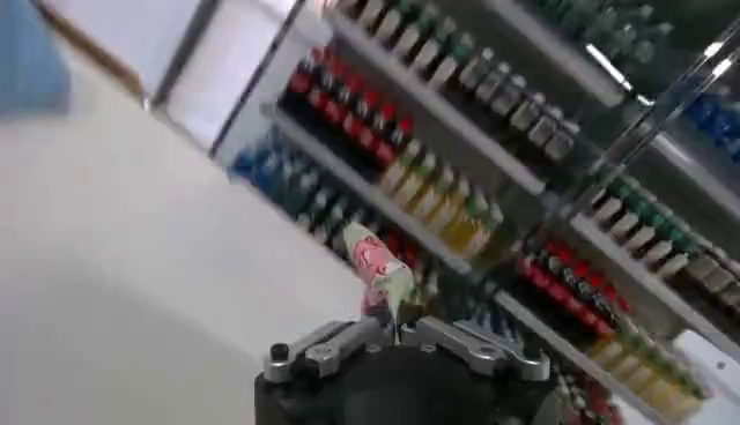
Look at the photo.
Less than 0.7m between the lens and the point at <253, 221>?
yes

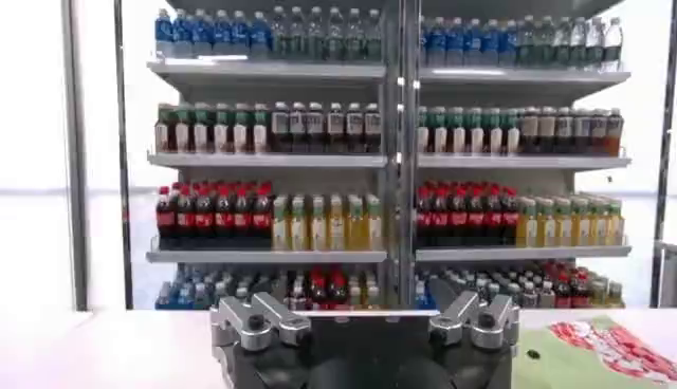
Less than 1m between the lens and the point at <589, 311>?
yes

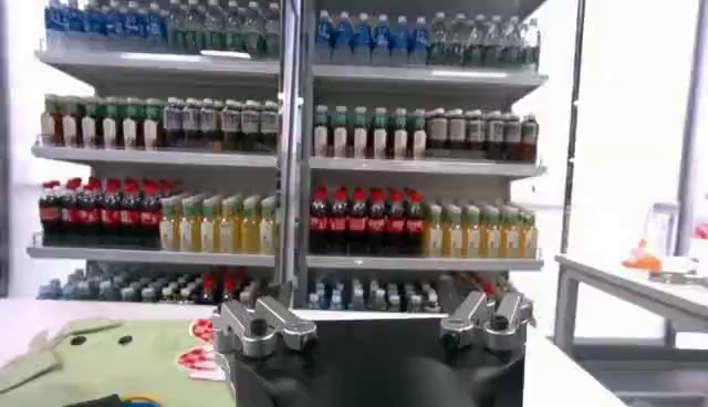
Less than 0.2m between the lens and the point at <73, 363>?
no

